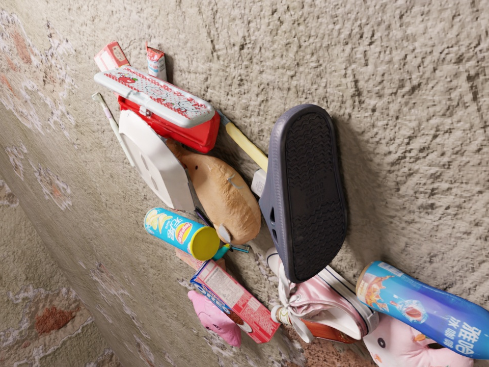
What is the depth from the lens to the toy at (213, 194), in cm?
80.8
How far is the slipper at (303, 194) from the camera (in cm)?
64.4
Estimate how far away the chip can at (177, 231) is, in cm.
102.5
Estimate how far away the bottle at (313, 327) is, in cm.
83.6
